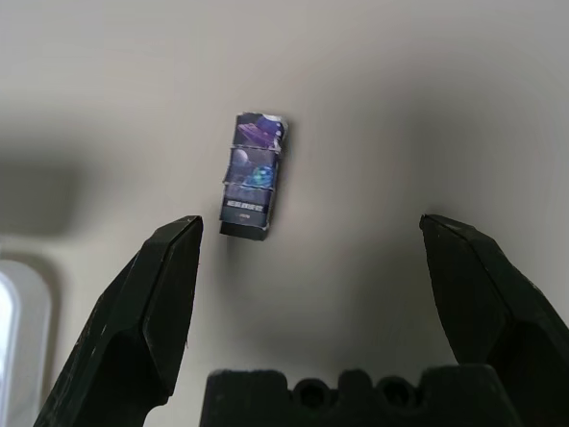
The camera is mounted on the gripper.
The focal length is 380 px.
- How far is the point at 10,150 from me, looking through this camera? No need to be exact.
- About 0.14 m.
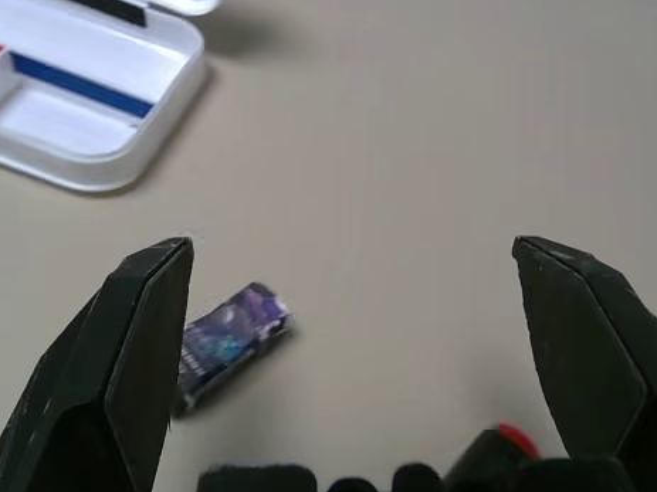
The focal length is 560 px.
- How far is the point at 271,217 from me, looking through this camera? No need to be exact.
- About 0.19 m.
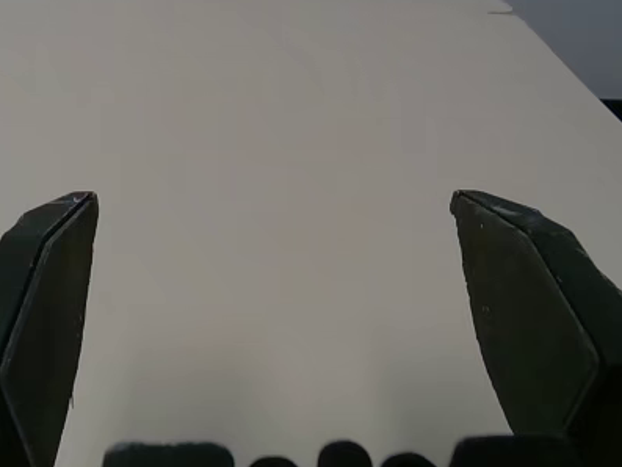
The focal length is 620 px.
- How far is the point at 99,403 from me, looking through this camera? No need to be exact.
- About 0.18 m.
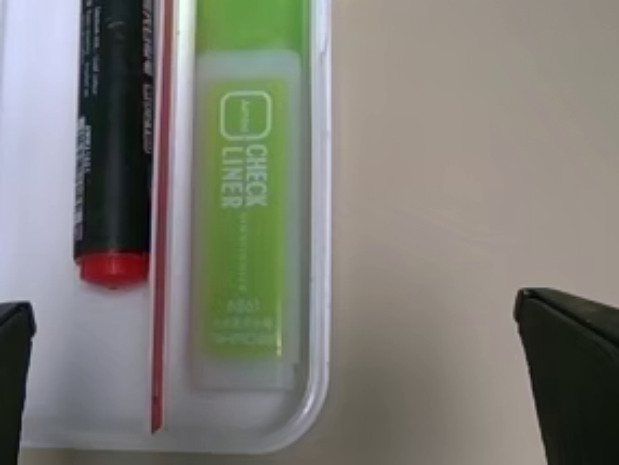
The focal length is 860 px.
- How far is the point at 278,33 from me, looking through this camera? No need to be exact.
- About 0.20 m.
